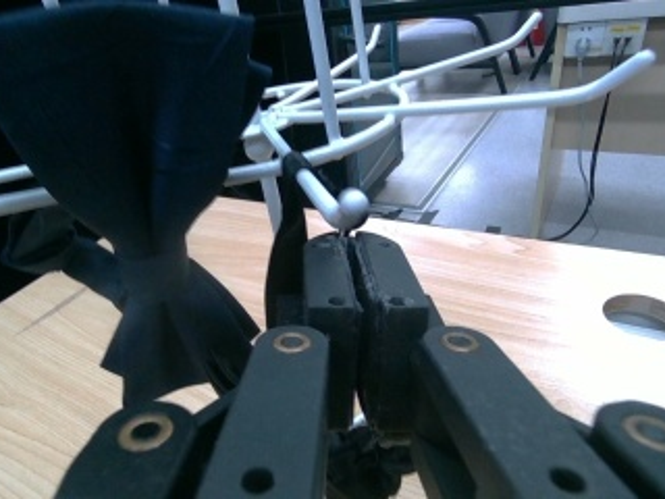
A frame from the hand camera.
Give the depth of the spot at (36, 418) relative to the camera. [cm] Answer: approximately 31.3 centimetres
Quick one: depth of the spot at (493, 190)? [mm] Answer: approximately 1859 millimetres
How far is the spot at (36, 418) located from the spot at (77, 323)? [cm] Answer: approximately 10.6 centimetres
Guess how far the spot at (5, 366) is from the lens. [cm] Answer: approximately 36.4 centimetres
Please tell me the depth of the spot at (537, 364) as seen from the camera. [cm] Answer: approximately 30.4 centimetres
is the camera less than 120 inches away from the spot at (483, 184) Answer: yes
